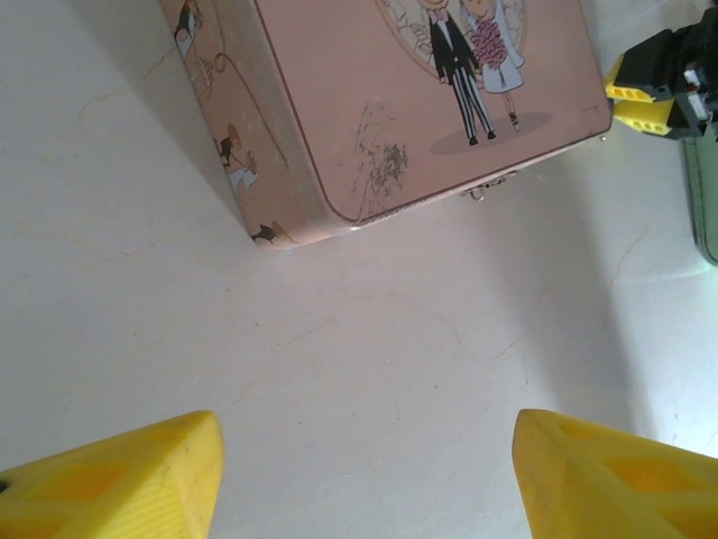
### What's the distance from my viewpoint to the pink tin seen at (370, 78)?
18.7cm.

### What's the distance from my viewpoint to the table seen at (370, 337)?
27.6cm.

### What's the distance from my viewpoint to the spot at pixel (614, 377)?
43.2cm.

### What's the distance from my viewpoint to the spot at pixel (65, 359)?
18.8cm.

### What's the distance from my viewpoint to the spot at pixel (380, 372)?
27.8cm.

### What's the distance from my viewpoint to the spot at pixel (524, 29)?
25.2cm.

